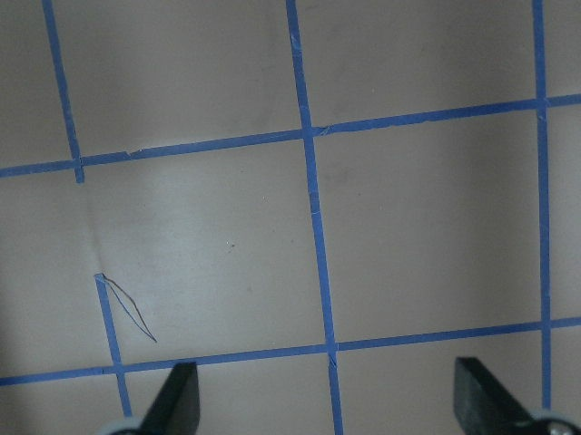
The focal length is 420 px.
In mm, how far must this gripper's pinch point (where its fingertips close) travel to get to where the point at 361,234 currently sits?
302

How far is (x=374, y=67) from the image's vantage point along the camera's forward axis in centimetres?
42.3

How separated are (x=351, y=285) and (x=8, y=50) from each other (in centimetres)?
43.5

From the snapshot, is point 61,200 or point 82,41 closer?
point 82,41

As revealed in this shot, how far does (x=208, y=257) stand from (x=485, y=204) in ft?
0.99

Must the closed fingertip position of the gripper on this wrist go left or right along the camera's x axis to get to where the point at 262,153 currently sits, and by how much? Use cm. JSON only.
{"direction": "left", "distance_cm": 4.3}

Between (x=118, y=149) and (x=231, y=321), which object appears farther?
(x=231, y=321)

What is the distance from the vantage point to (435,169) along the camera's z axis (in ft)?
1.44

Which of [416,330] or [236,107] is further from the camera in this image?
[416,330]

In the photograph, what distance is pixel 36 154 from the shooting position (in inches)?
17.62

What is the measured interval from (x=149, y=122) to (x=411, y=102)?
0.27 meters

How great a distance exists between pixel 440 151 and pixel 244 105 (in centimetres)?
20.7

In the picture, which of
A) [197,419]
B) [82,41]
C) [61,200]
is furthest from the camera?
[61,200]

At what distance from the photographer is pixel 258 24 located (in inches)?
16.49

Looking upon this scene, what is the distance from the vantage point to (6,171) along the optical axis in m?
0.45

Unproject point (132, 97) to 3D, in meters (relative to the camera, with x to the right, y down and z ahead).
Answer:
(-0.164, -0.124, 0.435)

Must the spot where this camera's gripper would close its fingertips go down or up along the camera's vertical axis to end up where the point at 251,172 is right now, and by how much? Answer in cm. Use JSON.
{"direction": "up", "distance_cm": 10.5}

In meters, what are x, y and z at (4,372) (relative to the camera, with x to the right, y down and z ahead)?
(-0.339, 0.182, 0.493)

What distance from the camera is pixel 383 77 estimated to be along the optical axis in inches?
16.72

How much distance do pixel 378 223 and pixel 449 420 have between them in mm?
249

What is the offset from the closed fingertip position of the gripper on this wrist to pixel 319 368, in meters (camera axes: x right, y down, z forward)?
(0.019, 0.114, 0.321)

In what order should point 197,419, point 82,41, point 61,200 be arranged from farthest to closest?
point 61,200 > point 82,41 > point 197,419

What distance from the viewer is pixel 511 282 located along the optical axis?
458 millimetres

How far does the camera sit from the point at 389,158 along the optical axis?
438 millimetres

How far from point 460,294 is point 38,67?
506mm

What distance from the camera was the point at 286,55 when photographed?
0.42m

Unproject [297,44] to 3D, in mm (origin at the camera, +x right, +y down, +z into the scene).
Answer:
(5, -173, 421)
